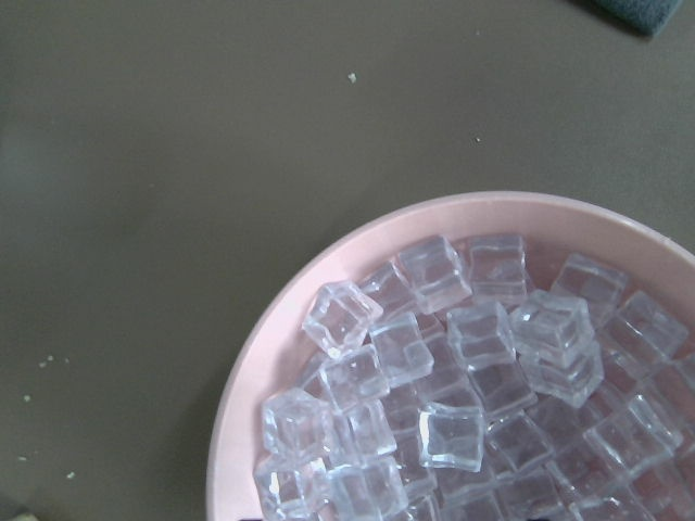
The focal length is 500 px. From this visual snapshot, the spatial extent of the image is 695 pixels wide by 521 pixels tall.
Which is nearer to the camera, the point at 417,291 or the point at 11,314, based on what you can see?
the point at 417,291

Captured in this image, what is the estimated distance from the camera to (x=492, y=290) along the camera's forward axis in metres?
0.207

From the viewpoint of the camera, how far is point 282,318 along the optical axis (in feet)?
0.618

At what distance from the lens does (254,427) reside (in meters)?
0.197

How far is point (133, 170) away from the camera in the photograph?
30.4cm

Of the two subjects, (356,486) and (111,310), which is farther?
(111,310)

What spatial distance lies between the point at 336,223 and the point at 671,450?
18.7 cm

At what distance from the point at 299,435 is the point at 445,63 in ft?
0.740

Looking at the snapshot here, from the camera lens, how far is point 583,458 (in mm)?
199

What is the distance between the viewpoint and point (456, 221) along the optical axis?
0.197 metres

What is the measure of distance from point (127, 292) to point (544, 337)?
0.225 m

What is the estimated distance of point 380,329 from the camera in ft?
0.675

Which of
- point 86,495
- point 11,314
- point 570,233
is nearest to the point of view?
point 570,233

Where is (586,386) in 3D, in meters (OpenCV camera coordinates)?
(0.094, 0.051, 0.199)

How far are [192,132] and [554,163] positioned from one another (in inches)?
8.37

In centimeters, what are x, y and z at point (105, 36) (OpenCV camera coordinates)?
(-15.6, -14.3, 32.2)

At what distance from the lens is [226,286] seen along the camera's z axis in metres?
0.286

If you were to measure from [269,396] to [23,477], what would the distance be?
177 millimetres

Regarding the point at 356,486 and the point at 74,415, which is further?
the point at 74,415

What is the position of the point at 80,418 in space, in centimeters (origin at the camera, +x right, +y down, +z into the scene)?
(-14.9, 8.9, 27.9)

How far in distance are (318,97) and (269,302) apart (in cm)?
12.6

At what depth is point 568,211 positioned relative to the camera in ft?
0.585

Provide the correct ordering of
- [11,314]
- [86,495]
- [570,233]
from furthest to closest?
[11,314], [86,495], [570,233]
